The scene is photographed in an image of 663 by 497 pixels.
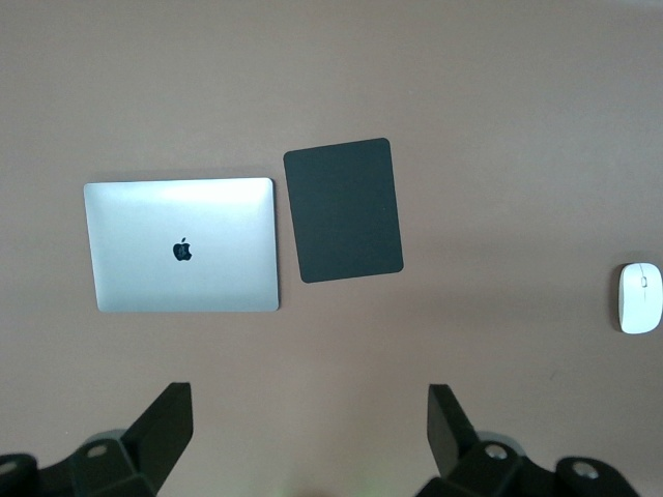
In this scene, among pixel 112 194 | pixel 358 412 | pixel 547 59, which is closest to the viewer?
pixel 547 59

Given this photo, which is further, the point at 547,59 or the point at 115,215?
the point at 115,215

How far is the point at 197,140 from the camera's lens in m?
0.618

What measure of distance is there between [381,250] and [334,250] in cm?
7.5

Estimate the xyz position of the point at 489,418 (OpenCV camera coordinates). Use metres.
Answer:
(0.259, 0.278, 0.668)

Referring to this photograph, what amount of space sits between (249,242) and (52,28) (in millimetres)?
437

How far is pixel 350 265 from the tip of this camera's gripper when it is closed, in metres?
0.476

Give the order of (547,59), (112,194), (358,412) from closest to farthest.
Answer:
(547,59), (112,194), (358,412)

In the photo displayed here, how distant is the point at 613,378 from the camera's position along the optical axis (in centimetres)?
64.8

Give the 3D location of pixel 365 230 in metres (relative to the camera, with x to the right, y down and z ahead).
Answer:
(0.047, -0.035, 0.627)

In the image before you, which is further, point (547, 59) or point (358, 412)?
point (358, 412)

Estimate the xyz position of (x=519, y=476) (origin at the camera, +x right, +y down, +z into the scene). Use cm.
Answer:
(4.5, 5.5, 9.8)

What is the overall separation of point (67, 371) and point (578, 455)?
0.884 metres

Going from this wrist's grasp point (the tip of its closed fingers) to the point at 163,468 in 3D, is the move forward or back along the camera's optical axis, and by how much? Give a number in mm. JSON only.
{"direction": "back", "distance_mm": 41}

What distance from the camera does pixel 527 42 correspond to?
576mm

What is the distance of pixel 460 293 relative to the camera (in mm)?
637

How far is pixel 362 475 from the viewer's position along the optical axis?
27.37 inches

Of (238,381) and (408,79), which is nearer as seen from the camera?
(408,79)

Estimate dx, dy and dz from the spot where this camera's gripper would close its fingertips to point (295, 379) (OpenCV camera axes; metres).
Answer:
(-0.055, 0.150, 0.508)

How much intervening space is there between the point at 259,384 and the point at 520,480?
627 millimetres

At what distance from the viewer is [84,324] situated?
2.212 feet

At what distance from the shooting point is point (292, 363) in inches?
26.31

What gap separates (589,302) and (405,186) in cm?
34.7

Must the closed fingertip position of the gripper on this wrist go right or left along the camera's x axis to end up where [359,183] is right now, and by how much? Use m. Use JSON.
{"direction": "right", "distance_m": 0.049}

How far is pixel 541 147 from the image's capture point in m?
0.598

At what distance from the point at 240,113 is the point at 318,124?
0.393 ft

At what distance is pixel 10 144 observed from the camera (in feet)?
2.075
